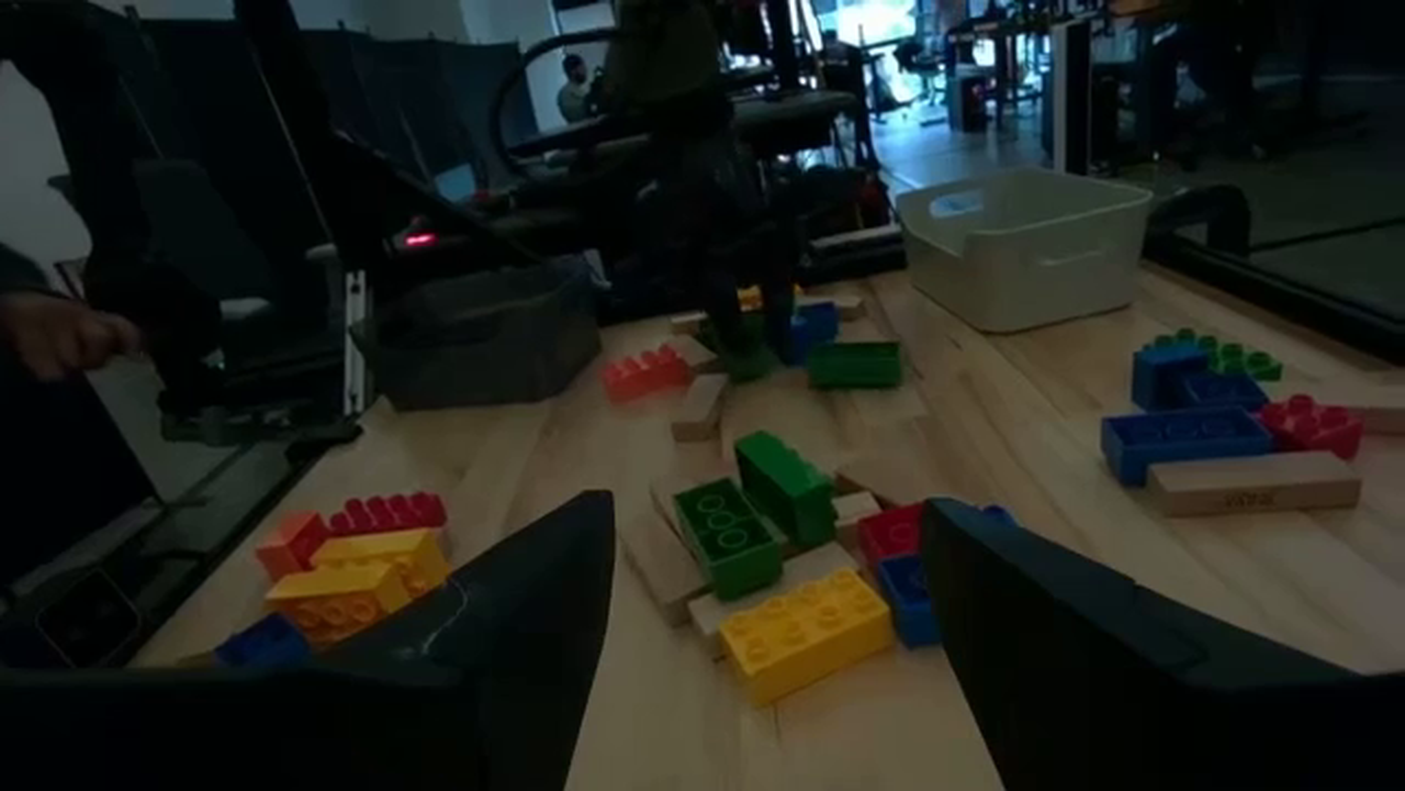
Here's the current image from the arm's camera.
Query: Say right or left: which way should the blue block at pixel (1182, 436) move to be centred horizontally in this photo?
Result: left
Query: In this image, would the green brick at pixel (734, 548) be right or left of the blue brick at pixel (271, 644)?
Result: right
Query: Is the green brick at pixel (734, 548) too wide relative to a 1 cm gripper opening? (Y/N)
Result: Y
Query: Toward the blue brick at pixel (271, 644) in the image: is the blue block at pixel (1182, 436) moved up or down?
Result: down
